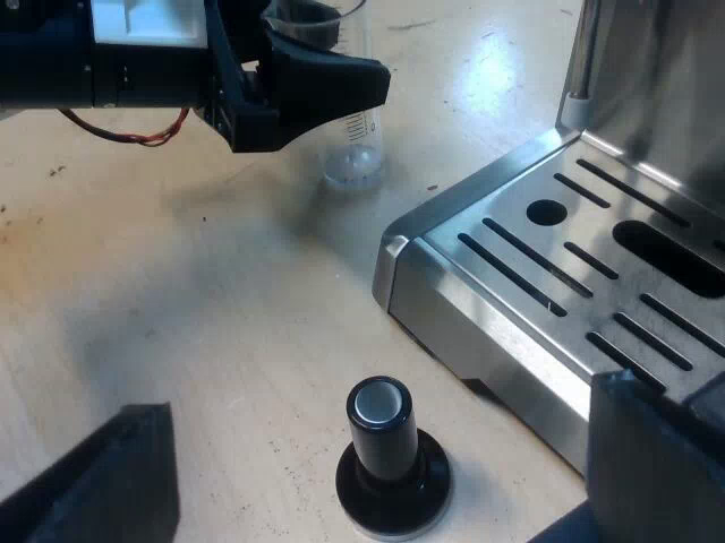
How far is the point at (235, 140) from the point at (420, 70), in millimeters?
approx 259 millimeters

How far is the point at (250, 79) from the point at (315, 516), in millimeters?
approx 202 millimeters

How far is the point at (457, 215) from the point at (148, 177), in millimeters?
approx 245 millimeters

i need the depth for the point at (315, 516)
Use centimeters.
30.2 centimeters, roughly.

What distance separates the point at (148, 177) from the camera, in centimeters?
Roughly 48.0 centimeters.

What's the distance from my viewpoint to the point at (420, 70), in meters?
The camera is 0.530 meters from the point at (420, 70).

